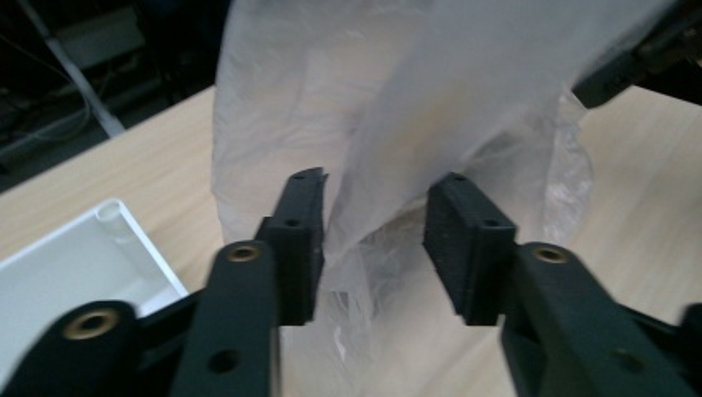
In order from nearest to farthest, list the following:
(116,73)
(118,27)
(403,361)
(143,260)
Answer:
(403,361)
(143,260)
(118,27)
(116,73)

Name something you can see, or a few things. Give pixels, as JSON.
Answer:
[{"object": "plastic bag", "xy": [429, 108]}]

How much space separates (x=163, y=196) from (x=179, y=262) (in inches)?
3.56

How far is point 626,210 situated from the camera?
1.050 feet

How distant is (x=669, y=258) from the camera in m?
0.287

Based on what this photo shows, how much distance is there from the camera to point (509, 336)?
0.077m

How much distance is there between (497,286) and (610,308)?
25mm

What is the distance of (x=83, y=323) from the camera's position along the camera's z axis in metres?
0.058

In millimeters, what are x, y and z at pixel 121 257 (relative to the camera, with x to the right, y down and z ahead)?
(-180, 46, 280)

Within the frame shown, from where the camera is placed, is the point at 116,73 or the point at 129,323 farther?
the point at 116,73

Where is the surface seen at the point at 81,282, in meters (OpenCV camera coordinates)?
(-0.204, 0.063, 0.269)

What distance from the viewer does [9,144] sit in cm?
138.2

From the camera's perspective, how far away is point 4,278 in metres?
0.231

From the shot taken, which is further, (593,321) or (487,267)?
(487,267)

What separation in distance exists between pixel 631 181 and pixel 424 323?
25.3 cm

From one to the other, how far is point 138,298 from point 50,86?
67.92 inches

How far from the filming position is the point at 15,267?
9.16 inches

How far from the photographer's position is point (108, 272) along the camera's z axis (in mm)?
280
